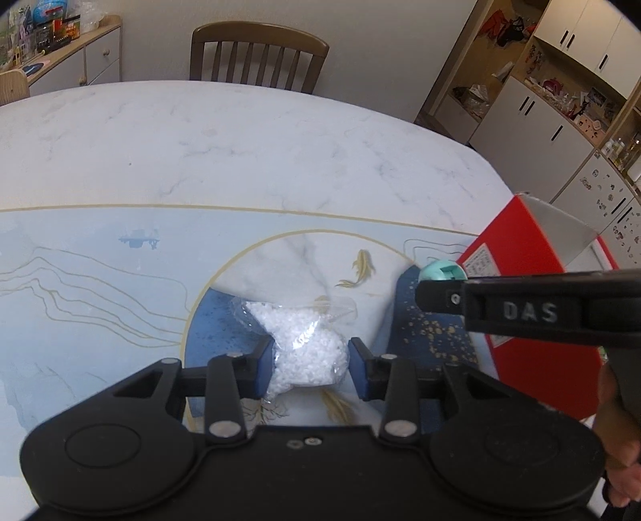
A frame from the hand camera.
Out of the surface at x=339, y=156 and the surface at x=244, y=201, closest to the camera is the surface at x=244, y=201.
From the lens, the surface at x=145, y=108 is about 317mm away.
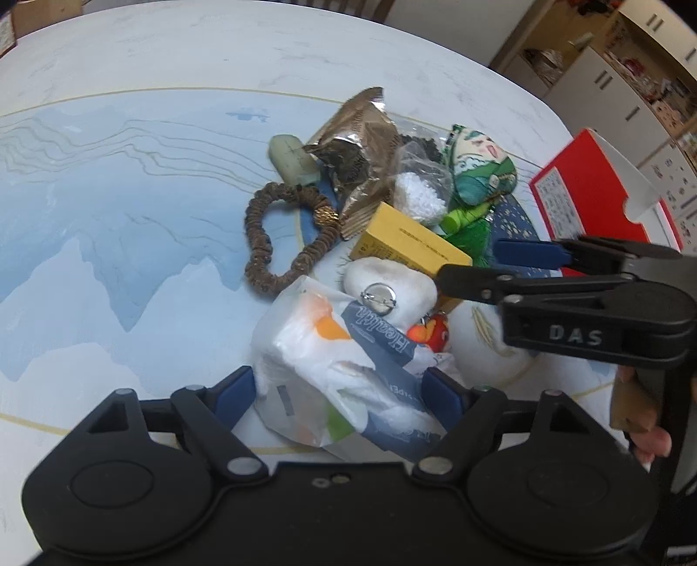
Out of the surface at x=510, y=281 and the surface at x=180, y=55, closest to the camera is the surface at x=510, y=281.
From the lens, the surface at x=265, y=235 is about 182mm away.
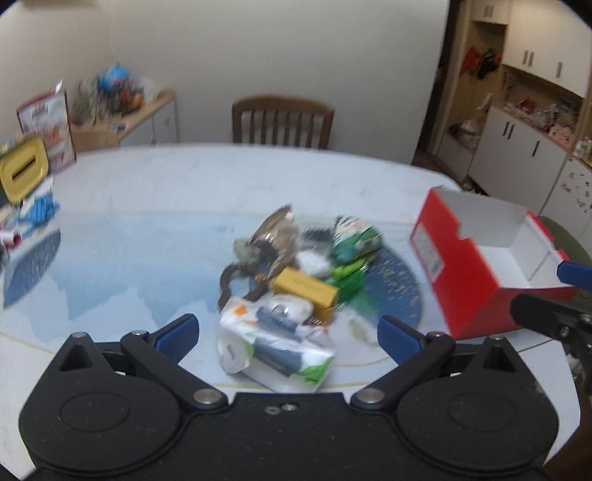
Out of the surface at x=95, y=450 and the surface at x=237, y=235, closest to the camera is the surface at x=95, y=450.
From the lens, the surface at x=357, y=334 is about 306mm away.
